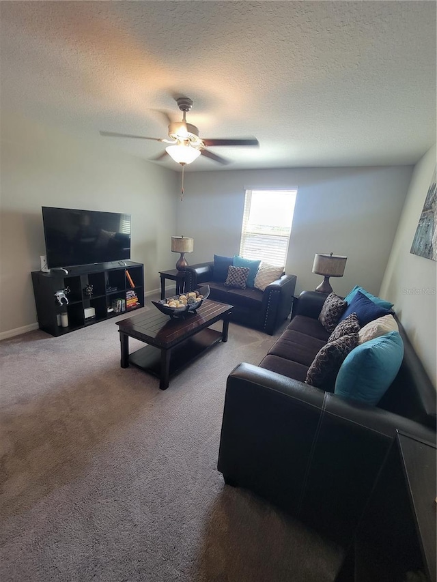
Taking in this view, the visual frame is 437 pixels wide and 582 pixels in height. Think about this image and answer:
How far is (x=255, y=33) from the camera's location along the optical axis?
1146 millimetres

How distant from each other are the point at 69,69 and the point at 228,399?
239 centimetres

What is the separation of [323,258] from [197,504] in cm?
286

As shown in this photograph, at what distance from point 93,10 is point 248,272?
3.10 meters

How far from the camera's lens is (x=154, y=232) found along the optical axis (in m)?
4.43

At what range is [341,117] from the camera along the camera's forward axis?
6.31 feet

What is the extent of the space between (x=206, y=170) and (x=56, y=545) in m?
4.83

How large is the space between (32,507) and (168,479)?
69 centimetres

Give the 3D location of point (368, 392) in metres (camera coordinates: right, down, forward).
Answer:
(0.71, 0.49, 1.07)

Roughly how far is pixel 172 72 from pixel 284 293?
8.81 feet

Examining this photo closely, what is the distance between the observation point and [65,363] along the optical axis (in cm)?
230

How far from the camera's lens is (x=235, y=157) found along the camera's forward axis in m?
3.29

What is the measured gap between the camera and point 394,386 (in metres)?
1.23

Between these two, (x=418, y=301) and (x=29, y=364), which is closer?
(x=418, y=301)

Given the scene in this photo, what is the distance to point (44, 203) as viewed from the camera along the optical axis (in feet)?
9.10

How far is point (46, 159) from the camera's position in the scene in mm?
2701

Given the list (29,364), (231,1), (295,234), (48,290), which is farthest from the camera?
(295,234)

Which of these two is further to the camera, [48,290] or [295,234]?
[295,234]

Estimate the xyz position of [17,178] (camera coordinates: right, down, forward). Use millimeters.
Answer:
(-2231, -1250, 2494)

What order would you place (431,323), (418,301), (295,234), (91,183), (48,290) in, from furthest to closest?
(295,234), (91,183), (48,290), (418,301), (431,323)

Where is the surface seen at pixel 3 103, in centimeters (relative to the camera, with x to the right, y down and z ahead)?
(-202, -177, 212)

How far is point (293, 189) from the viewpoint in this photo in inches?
147

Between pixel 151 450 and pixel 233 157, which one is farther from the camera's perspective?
pixel 233 157
